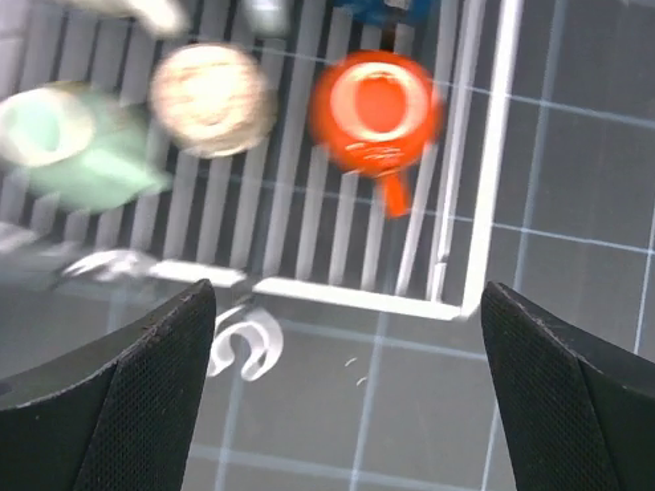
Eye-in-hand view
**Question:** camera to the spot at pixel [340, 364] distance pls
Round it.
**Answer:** 42 centimetres, roughly.

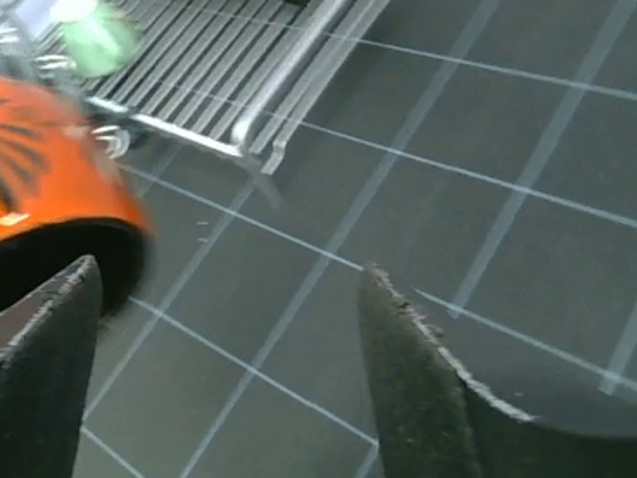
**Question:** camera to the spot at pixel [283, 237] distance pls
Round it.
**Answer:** 56 centimetres, roughly.

